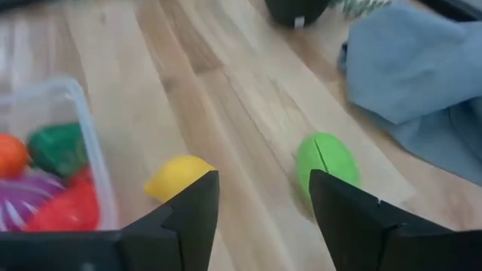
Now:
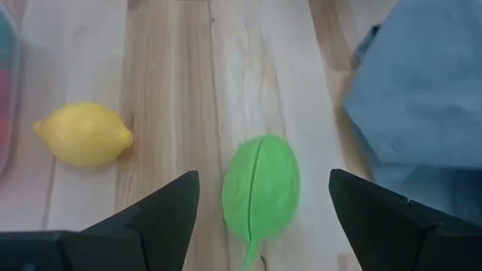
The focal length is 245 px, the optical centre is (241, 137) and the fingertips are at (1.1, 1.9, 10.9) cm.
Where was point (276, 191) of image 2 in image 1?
[341, 169]
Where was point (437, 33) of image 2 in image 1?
[389, 35]
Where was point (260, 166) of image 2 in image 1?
[325, 157]
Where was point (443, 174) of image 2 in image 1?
[440, 119]
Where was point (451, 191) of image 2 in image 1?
[454, 131]
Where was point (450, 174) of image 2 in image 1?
[445, 117]
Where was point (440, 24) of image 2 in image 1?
[388, 30]
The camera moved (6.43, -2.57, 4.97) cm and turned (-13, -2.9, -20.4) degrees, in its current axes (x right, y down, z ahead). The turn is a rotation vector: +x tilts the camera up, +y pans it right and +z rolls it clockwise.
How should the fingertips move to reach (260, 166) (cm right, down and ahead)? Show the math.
Match in image 1: (325, 157)
Lens distortion: small
Corrected for the turn = (325, 157) rotated by (13, 2.9, 20.4) degrees = (336, 133)
Disparity in x = 336 - 260 = 76 px
Pixels from centre = 336 - 241 = 95 px
Depth = (focal length * move right - pixels from centre * move ahead) / disparity = (245 * 6.43 - 95 * 4.97) / 76 = (1575.35 - 472.15) / 76 = 1103.2 / 76 = 14.5 cm
Right of the camera = (x - centre x) * depth / focal length = (260 - 241) * 14.5 / 245 = 1.1 cm
Down from the camera = (y - centre y) * depth / focal length = (166 - 137) * 14.5 / 245 = 1.7 cm
From the fingertips = (right, down, depth) - fingertips = (1.1, 1.7, 14.5) - (1.1, 1.9, 10.9) = (0.0, -0.2, 3.6) cm
Between the fingers? no
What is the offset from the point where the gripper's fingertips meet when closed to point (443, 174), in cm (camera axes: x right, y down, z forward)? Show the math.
Match in image 1: (440, 119)
Lens distortion: small
Corrected for the turn = (440, 119) rotated by (13, 2.9, 20.4) degrees = (467, 139)
Disparity in y = 139 - 174 = -35 px
Pixels from centre = 139 - 137 = 2 px
Depth = (focal length * move down - pixels from centre * move ahead) / disparity = (245 * (-2.57) - 2 * 4.97) / (-35) = (-629.65 - 9.94) / (-35) = -639.59 / (-35) = 18.3 cm
Right of the camera ≈ 15.3 cm
Down from the camera ≈ 2.8 cm
From the fingertips = (right, down, depth) - fingertips = (15.3, 2.8, 18.3) - (1.1, 1.9, 10.9) = (14.2, 0.9, 7.4) cm
Between the fingers? no
